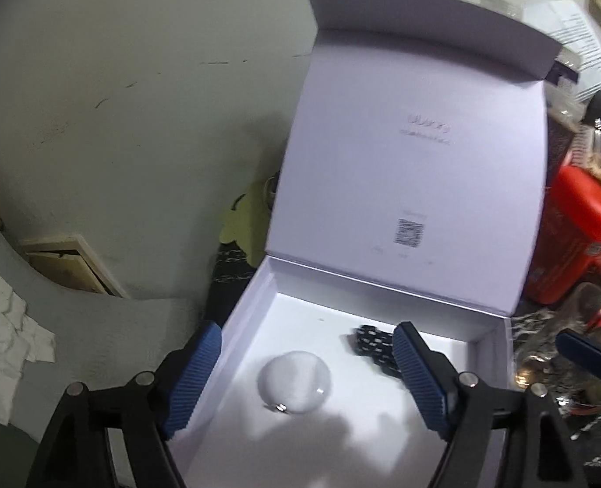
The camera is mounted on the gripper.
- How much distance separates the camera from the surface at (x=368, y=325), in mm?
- 224 millimetres
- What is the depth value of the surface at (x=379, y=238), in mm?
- 203 millimetres
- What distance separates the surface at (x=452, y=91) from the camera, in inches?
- 6.8 inches
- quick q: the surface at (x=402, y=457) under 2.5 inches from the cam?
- nope
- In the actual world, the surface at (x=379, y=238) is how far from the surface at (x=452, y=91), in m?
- 0.143 metres
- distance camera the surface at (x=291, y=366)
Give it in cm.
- 18.4 centimetres
